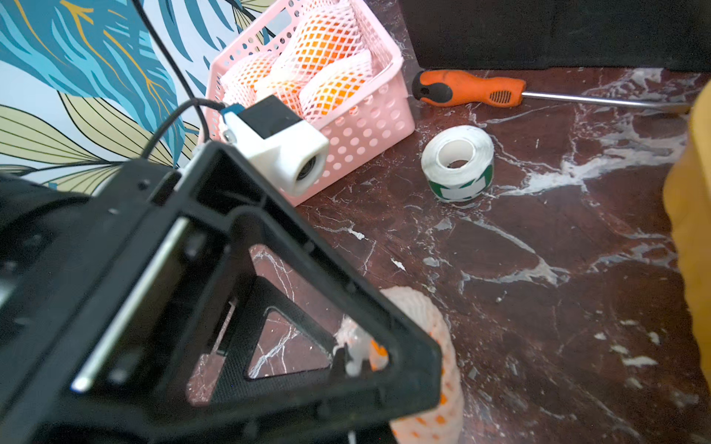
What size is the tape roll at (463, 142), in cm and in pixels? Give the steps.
Real span ≈ 5.9 cm
Edge pixels: (457, 126), (457, 201)
Span in pixels = 201 - 126 = 75 px
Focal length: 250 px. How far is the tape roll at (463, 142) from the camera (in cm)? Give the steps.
Distance from the camera = focal length · real span / span in pixels = 250 · 5.9 / 75 = 19.7 cm
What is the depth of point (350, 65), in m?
0.28
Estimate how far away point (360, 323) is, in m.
0.07
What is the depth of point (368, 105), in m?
0.22
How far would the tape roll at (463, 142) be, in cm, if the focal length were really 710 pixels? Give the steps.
Distance from the camera = focal length · real span / span in pixels = 710 · 5.9 / 75 = 55.9 cm
